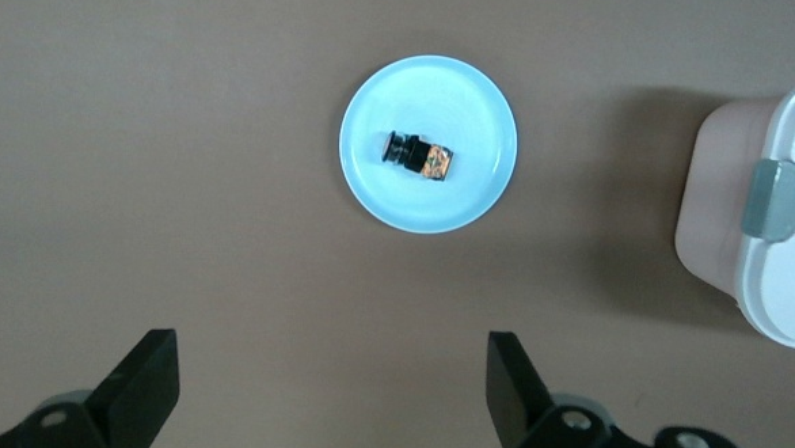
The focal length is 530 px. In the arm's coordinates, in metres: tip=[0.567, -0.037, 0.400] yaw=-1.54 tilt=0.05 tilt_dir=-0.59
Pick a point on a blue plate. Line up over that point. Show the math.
Blue plate: at (437, 98)
Going straight down, the gripper lands at: (345, 202)
Error right in the picture ~ 0.099 m
Error up in the picture ~ 0.109 m
Picture right, in the arm's axes = (cos(yaw), sin(yaw)) = (cos(-1.54), sin(-1.54)) = (0.031, -1.000)
Picture up, in the arm's axes = (-sin(yaw), cos(yaw)) = (1.000, 0.031)
Move = error right * picture right + error up * picture up = 0.099 * (0.031, -1.000) + 0.109 * (1.000, 0.031) = (0.112, -0.096) m
Goal = tip + move = (0.567, -0.037) + (0.112, -0.096) = (0.679, -0.133) m
Distance to move = sqrt(0.112**2 + (-0.096)**2) = 0.148 m
Lined up before the move (within 0.02 m)? 0.148 >= 0.02, so no
